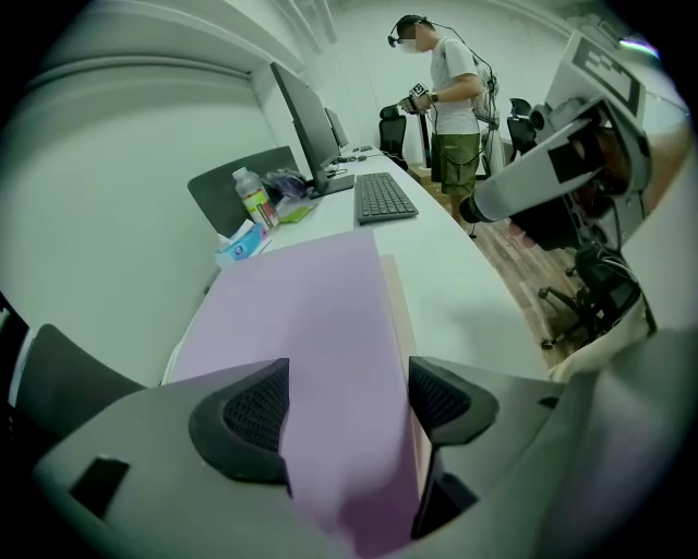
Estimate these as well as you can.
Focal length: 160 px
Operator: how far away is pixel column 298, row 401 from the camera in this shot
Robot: 8.0cm
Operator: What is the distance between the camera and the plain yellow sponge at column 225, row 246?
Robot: This image doesn't seem to have a plain yellow sponge in it.
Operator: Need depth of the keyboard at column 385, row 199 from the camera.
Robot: 38.4cm
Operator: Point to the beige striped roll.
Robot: I can't see the beige striped roll here.
